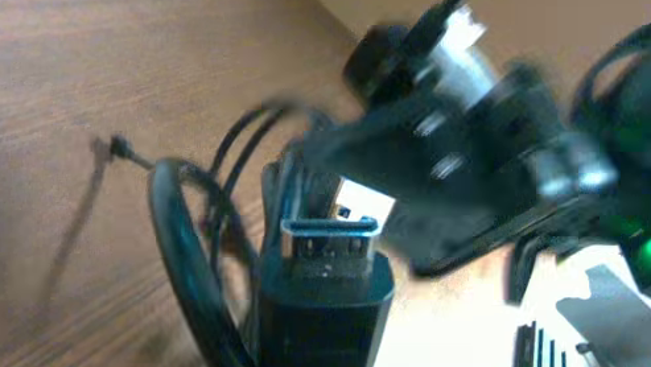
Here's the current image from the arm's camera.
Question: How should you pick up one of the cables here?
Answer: Grip the plug's housing, don't yank the cord

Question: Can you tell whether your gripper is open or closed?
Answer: No, I can't clearly make out my gripper's jaws in this view.

Question: Tell me the distance between the camera and the black USB plug at pixel (324, 292). Measure in centimetres.
Answer: ~6.6 cm

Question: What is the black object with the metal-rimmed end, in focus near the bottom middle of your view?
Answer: A cable connector plug

Question: Is the surface at (25, 0) located more distant from the camera compared to the surface at (609, 8)? True or false?
Answer: False

Question: depth of the surface at (623, 21)
Measure in centimetres.
Answer: ~70.3 cm

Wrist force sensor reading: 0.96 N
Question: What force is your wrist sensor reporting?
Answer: 0.96 N

